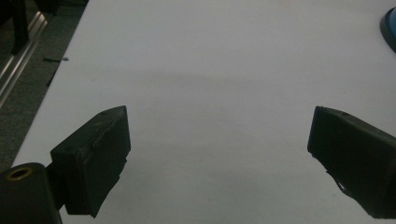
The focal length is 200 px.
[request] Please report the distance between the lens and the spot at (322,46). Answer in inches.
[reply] Approximately 7.9 in
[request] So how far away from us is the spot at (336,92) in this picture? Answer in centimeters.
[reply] Approximately 17.0 cm
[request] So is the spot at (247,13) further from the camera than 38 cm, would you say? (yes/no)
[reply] No
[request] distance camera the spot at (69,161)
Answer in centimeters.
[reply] Approximately 5.8 cm
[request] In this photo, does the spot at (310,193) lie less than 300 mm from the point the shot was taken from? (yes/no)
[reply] Yes
